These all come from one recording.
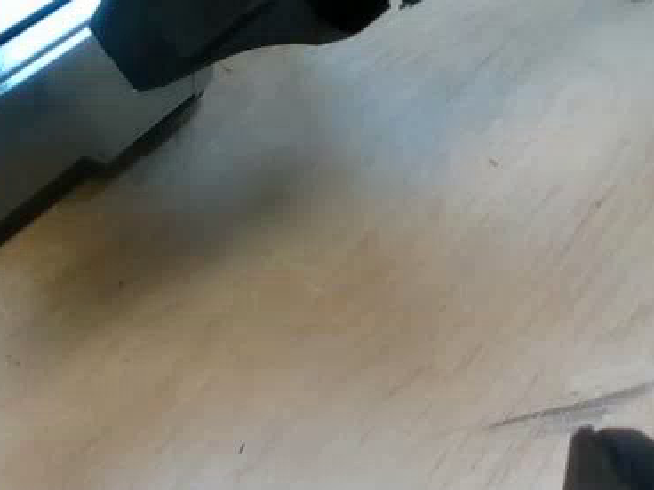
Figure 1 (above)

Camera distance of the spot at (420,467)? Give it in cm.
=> 33.5
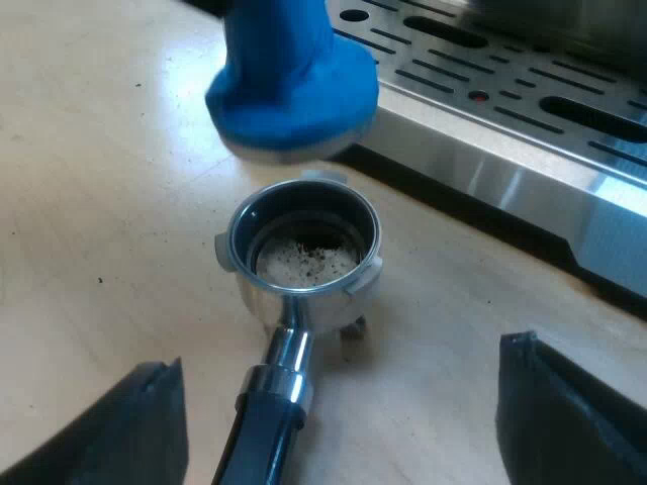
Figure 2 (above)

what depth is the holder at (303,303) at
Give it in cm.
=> 22.1
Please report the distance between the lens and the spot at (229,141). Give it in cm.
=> 17.9
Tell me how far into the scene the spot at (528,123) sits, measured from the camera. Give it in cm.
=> 30.3
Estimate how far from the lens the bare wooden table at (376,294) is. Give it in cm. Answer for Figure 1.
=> 38.4
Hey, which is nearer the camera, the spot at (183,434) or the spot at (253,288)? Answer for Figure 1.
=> spot at (183,434)
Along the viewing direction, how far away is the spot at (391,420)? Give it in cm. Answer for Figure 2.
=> 25.1
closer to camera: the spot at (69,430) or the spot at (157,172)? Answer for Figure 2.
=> spot at (69,430)
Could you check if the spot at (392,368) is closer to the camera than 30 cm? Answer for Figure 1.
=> no
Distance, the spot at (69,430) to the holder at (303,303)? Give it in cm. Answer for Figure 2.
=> 14.1
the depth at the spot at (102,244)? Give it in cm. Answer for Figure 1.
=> 37.4
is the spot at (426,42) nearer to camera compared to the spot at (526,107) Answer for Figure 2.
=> no
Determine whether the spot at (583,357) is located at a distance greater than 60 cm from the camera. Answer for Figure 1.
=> no
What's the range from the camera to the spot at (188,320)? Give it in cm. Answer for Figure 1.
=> 35.7
